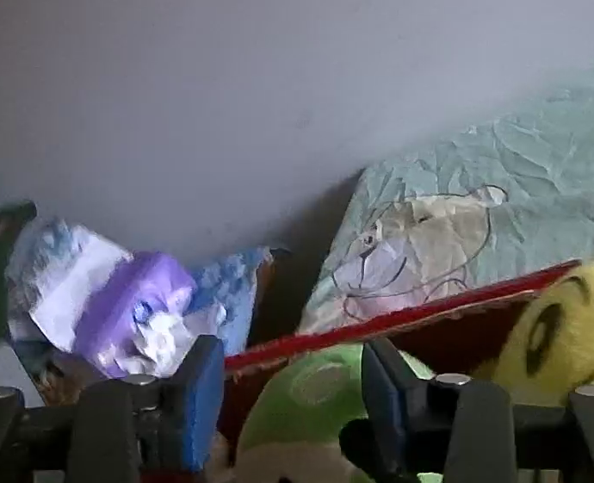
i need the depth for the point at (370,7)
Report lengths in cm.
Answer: 56.6 centimeters
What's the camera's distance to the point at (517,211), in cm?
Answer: 45.7 centimeters
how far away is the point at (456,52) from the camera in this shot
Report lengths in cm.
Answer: 56.9 centimeters
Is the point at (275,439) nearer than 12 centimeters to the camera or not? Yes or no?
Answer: No
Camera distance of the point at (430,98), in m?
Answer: 0.610 meters
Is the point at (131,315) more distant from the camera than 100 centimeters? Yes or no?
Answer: No
